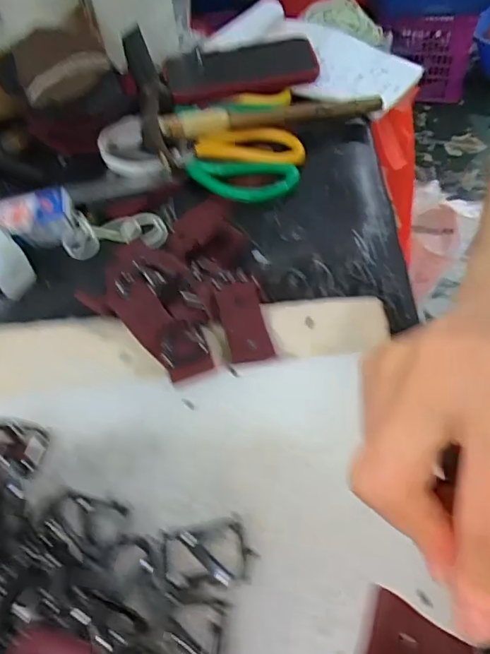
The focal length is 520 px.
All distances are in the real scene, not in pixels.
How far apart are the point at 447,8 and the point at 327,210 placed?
1975 millimetres

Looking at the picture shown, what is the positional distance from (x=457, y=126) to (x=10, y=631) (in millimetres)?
2141

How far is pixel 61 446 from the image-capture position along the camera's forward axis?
278mm

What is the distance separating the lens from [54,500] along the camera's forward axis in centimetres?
25.7

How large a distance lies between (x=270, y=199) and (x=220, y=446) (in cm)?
25.8

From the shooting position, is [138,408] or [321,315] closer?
[138,408]

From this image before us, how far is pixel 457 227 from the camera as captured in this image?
99.7 centimetres

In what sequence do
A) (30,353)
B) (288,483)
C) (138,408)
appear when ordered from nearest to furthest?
(288,483), (138,408), (30,353)

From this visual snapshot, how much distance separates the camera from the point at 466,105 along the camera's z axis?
202.4 cm

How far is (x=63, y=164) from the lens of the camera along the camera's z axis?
532mm

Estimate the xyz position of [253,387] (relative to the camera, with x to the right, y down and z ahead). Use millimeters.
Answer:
(5, 34, 292)

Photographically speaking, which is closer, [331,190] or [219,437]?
[219,437]

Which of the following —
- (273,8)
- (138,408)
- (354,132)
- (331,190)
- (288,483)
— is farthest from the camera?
(273,8)

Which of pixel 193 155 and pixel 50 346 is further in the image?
pixel 193 155

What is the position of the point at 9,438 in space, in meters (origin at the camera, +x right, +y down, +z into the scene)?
(-0.128, 0.060, 0.282)

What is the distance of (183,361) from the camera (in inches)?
11.87

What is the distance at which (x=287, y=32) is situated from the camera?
627mm

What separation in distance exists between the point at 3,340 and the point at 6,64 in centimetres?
35.4

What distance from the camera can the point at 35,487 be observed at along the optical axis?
0.261 meters

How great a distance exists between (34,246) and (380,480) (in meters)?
0.384

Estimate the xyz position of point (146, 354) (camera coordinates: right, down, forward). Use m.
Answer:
(-0.063, 0.018, 0.335)

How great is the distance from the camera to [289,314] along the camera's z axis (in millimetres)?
351
